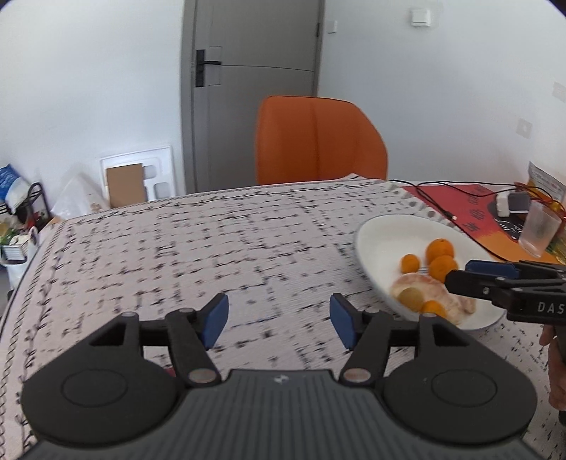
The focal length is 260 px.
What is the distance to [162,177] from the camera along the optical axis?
1.481 metres

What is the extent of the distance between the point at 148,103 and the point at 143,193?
1.795 feet

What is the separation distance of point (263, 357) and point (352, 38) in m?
1.580

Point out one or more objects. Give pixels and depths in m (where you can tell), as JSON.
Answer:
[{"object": "orange chair", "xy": [318, 138], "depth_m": 0.779}, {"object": "white charger", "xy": [506, 205], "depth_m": 0.479}, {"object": "plate", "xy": [386, 234], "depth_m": 0.324}, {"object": "clear cup", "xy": [539, 230]}]

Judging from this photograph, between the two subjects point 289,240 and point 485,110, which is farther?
point 485,110

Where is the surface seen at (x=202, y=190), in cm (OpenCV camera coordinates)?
(-50.9, -29.7, 165.2)

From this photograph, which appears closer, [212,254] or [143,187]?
[212,254]

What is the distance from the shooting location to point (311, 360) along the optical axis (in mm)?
199

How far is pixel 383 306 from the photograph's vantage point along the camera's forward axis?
0.825 ft

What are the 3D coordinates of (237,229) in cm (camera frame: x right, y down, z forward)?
(-5.8, -0.9, 34.6)

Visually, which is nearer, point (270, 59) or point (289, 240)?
point (289, 240)

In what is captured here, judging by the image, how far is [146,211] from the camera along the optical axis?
380 mm

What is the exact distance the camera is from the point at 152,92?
1.212 m

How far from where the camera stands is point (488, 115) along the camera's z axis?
2.039 ft

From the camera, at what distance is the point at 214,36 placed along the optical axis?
115.6 centimetres

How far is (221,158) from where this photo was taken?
5.215 ft

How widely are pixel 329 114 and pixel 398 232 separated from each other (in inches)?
22.96

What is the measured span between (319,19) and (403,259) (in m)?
1.761
